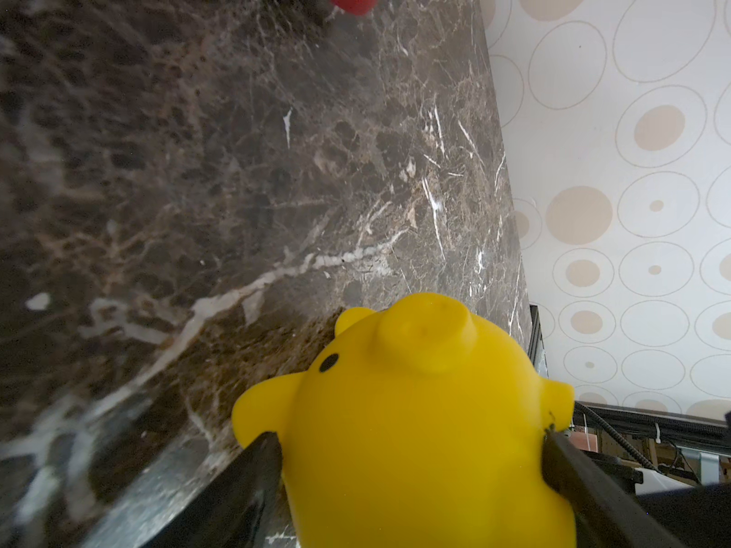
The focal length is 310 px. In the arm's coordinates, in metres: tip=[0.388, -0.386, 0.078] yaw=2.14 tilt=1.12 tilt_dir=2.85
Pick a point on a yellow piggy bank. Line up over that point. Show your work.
Yellow piggy bank: at (411, 421)
Spot straight below the gripper: (409, 447)
Gap right in the picture: about -0.013 m
Gap up in the picture: about 0.011 m
Picture right, in the arm's axes = (cos(yaw), sin(yaw)) = (cos(2.14), sin(2.14)) = (-0.539, 0.842)
Picture up, in the arm's axes = (-sin(yaw), cos(yaw)) = (-0.842, -0.539)
Move = gap right * picture right + gap up * picture up = -0.013 * (-0.539, 0.842) + 0.011 * (-0.842, -0.539) = (-0.002, -0.017) m
Target = tip + move = (0.388, -0.386) + (-0.002, -0.017) = (0.386, -0.403) m
Distance to move = sqrt((-0.002)^2 + (-0.017)^2) = 0.017 m
Lined up to begin with (within 0.02 m)? 0.017 < 0.02, so yes
